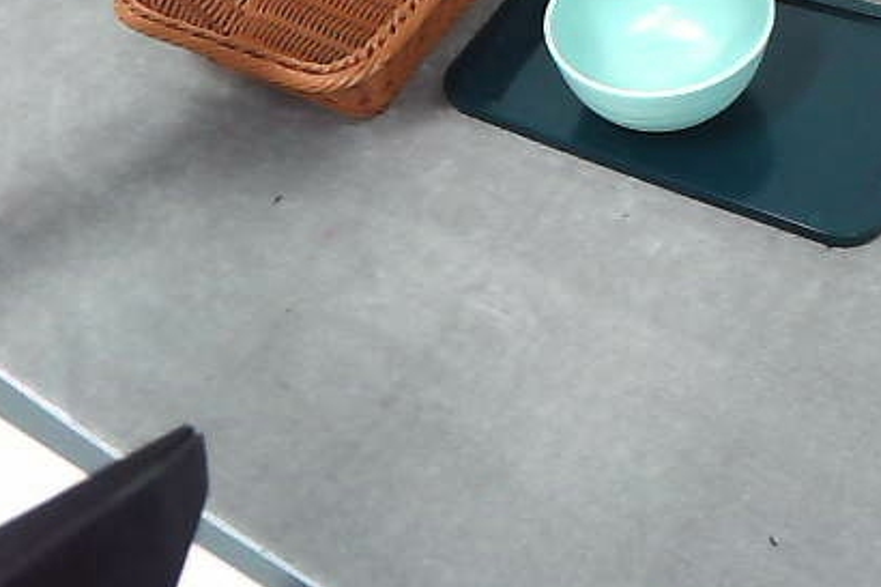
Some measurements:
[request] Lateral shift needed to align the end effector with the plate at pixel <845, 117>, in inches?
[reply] 6.0 inches to the right
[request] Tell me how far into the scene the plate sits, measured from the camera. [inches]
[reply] About 20.4 inches
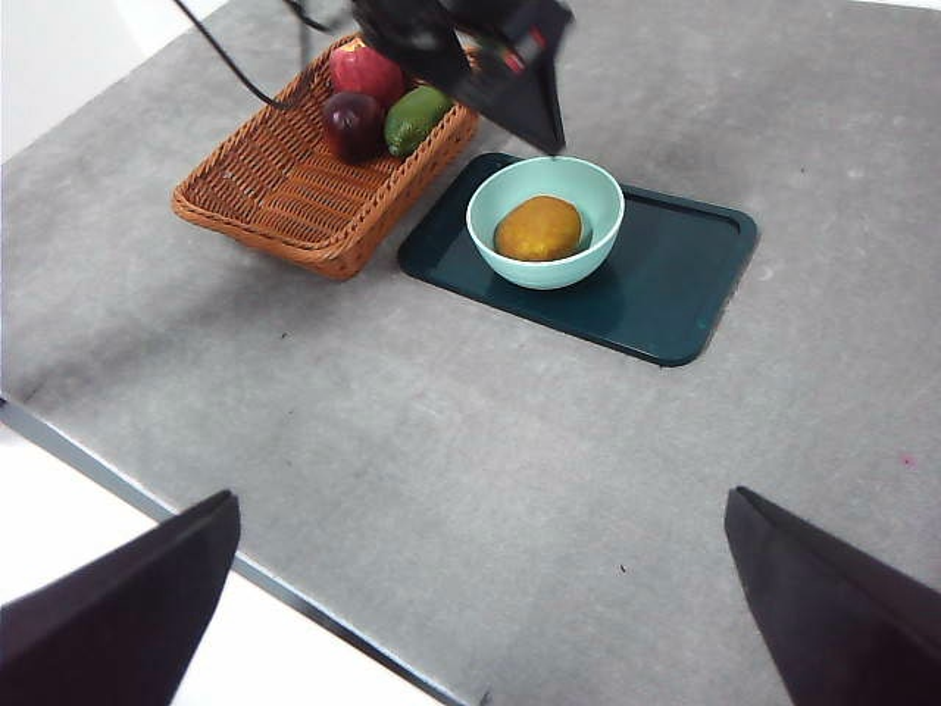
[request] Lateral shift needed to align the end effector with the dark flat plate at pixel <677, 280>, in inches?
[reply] 6.0 inches to the right
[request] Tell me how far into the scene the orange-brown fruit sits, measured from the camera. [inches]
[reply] About 20.1 inches
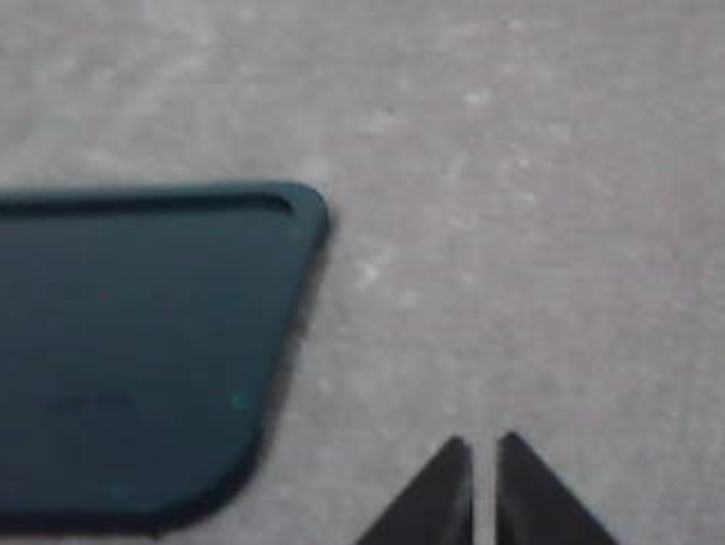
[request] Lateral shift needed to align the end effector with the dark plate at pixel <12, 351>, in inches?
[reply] 5.9 inches to the left
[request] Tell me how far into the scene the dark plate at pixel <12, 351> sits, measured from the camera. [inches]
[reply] About 12.9 inches
